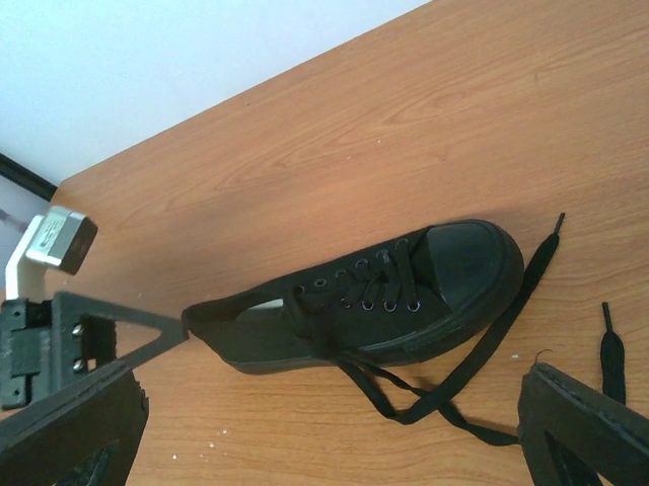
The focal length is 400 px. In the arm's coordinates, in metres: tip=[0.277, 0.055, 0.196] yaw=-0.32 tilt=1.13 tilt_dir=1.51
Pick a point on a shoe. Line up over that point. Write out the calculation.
Shoe: at (400, 301)
Going straight down, the gripper lands at: (483, 466)
Offset right in the picture ~ -0.027 m
Offset up in the picture ~ 0.093 m
Picture right, in the arm's axes = (cos(yaw), sin(yaw)) = (cos(-0.32), sin(-0.32)) = (0.949, -0.315)
Picture up, in the arm's axes = (-sin(yaw), cos(yaw)) = (0.315, 0.949)
Move = offset right * picture right + offset up * picture up = -0.027 * (0.949, -0.315) + 0.093 * (0.315, 0.949) = (0.004, 0.097) m
New position = tip + move = (0.277, 0.055) + (0.004, 0.097) = (0.281, 0.152) m
Distance to move = sqrt(0.004**2 + 0.097**2) = 0.097 m
Already lined up (within 0.02 m)? 0.097 >= 0.02, so no
